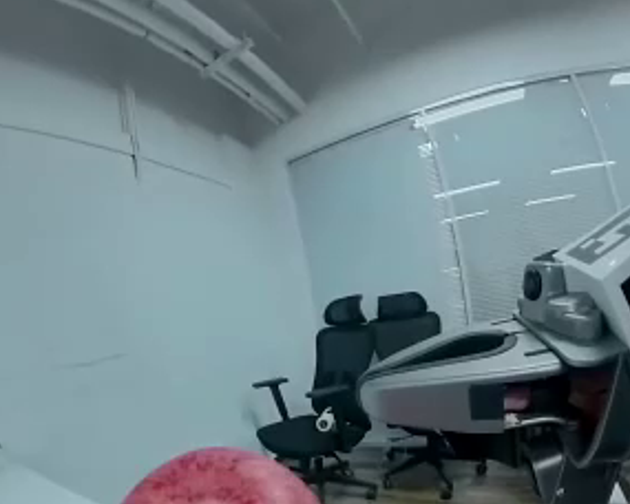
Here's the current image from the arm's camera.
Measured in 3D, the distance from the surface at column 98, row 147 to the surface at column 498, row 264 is 2.50 m.
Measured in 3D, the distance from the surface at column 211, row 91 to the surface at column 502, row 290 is 2.59 m.
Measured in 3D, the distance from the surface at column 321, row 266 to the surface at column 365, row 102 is 1.32 m.
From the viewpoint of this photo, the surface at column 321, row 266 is 2.78 m away.
